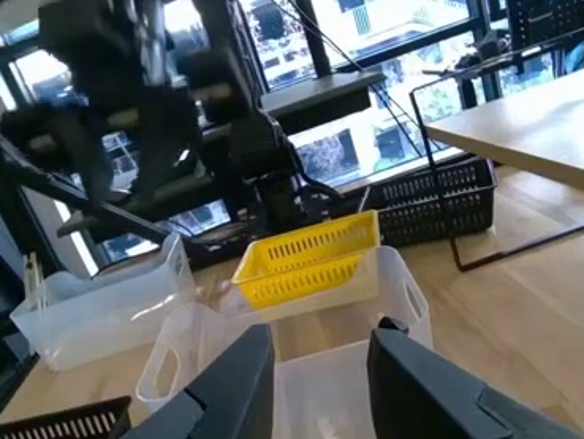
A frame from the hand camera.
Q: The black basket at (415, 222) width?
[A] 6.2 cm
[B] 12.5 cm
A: B
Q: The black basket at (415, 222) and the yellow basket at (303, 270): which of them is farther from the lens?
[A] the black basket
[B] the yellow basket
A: A
